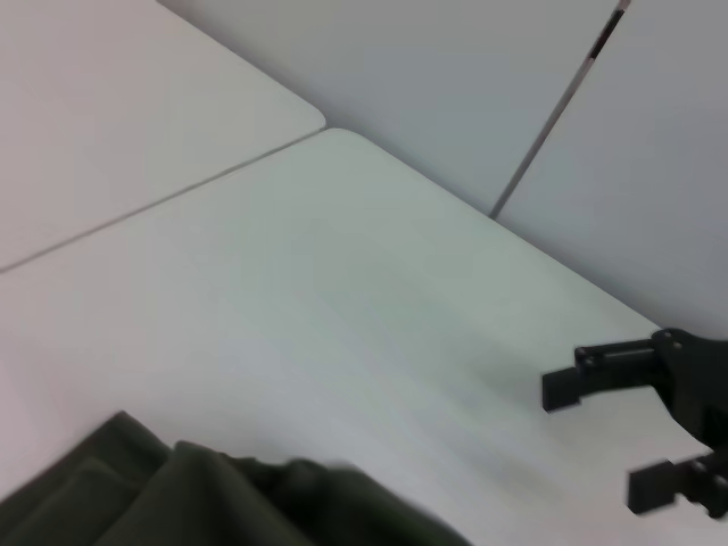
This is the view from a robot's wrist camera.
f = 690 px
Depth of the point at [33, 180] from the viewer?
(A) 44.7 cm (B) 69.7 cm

(A) 44.7 cm

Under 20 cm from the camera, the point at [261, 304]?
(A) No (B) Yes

(A) No

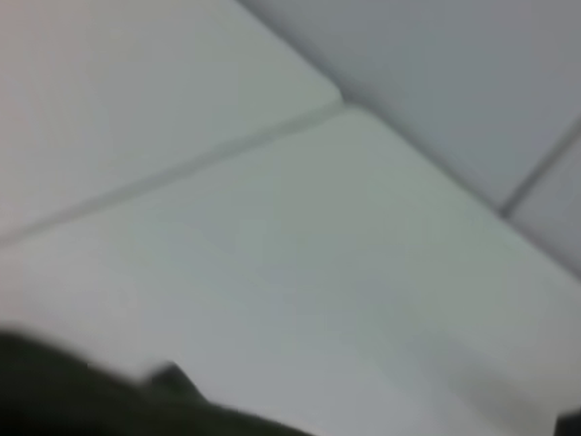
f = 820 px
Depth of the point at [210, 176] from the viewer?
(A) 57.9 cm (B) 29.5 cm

(A) 57.9 cm

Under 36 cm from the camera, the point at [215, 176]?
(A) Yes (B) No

(B) No

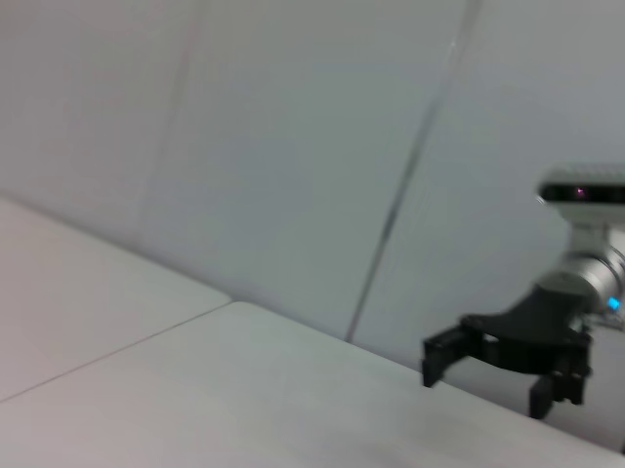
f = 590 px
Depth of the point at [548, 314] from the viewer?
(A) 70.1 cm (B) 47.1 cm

(B) 47.1 cm

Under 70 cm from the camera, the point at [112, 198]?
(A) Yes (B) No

(B) No

